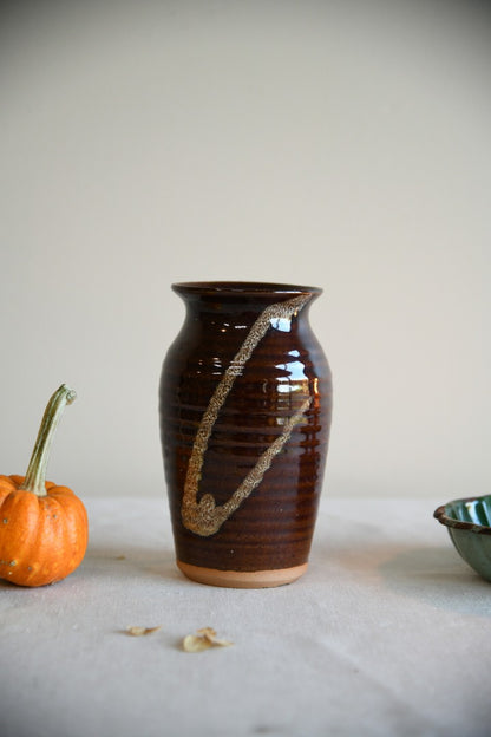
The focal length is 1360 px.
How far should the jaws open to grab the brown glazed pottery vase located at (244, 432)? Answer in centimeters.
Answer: My estimate is 11.0 cm.
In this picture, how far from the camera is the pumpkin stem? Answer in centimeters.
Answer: Approximately 90.0 cm.
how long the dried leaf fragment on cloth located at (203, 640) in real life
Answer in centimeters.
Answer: I make the dried leaf fragment on cloth located at (203, 640) about 3.0 cm.
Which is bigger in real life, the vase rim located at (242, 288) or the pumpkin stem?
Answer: That would be the vase rim.
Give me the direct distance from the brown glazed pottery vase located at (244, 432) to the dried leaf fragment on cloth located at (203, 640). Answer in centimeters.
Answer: Around 14.4 cm.
